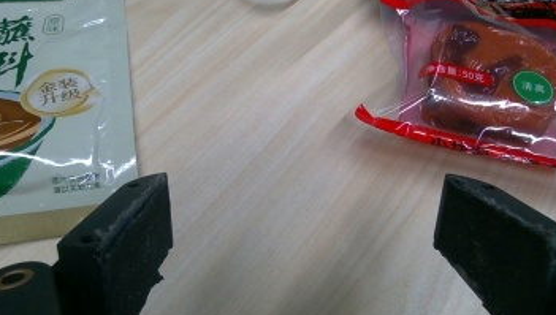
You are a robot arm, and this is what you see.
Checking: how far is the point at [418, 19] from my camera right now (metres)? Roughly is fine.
0.18m

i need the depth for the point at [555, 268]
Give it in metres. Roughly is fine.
0.06m

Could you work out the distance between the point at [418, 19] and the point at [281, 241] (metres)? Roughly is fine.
0.13m

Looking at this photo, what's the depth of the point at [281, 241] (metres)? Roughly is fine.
0.13m

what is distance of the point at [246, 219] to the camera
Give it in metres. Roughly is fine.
0.14m

